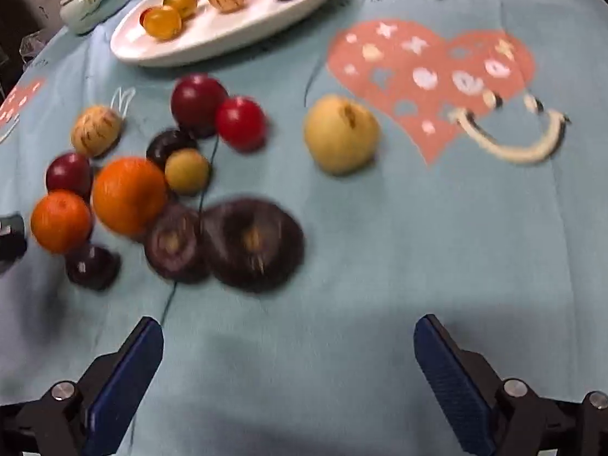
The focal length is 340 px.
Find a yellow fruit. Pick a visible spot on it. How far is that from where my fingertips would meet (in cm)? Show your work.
Where the fingertips would meet: at (294, 320), depth ≈ 12.9 cm
Yellow fruit: at (340, 134), depth ≈ 15.1 cm
Forward = object depth − fingertip depth = 15.1 − 12.9 = 2.2 cm
Right of the fingertips ≈ 2.2 cm
Down from the fingertips ≈ -8.0 cm
Total distance = √(forward² + right² + down²) = √(2.2² + 2.2² + (-8.0)²) = 8.6 cm
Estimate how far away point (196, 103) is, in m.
0.190
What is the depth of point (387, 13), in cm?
23.1
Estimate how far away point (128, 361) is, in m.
0.082
